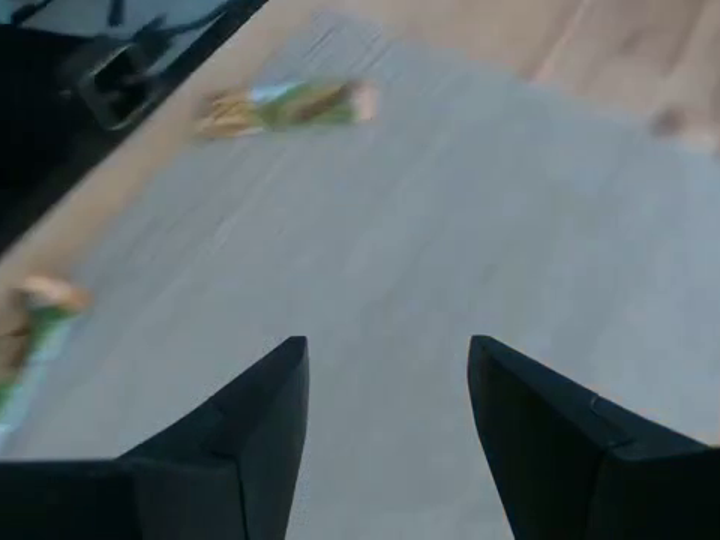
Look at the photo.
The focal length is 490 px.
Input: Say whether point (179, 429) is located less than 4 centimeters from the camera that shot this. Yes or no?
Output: No
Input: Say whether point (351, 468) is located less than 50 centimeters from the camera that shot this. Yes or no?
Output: Yes
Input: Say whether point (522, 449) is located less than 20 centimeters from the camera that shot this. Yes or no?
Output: Yes
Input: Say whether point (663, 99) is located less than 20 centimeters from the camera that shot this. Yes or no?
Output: No
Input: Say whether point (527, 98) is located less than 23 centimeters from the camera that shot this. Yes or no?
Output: No
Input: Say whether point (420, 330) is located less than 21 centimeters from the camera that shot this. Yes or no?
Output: No
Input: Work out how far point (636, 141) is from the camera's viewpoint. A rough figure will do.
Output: 35 centimeters
